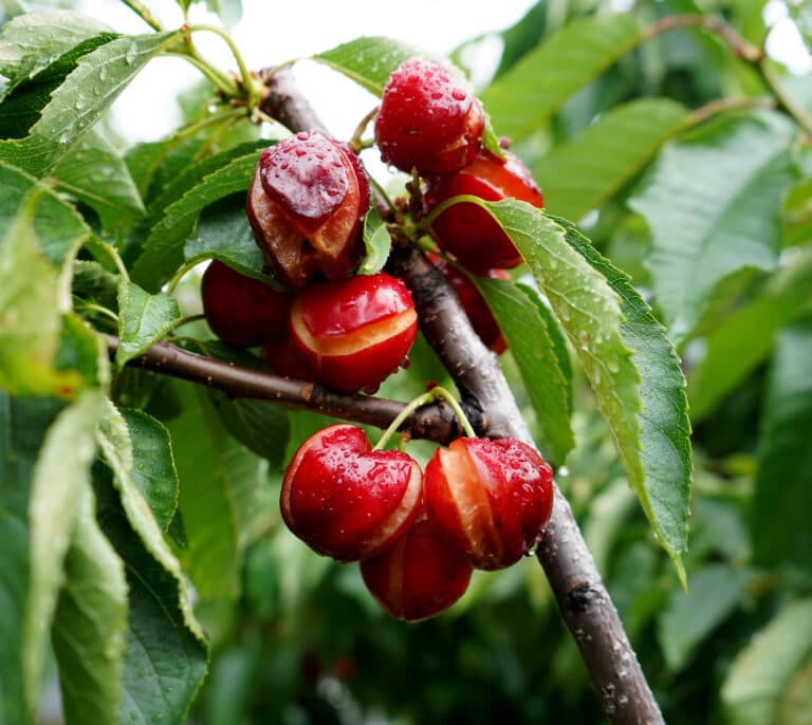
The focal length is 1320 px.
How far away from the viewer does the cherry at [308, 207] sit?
219 mm.
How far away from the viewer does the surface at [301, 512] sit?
224 mm.
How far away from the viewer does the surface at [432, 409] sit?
237 mm.
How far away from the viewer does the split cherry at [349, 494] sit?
221 mm.
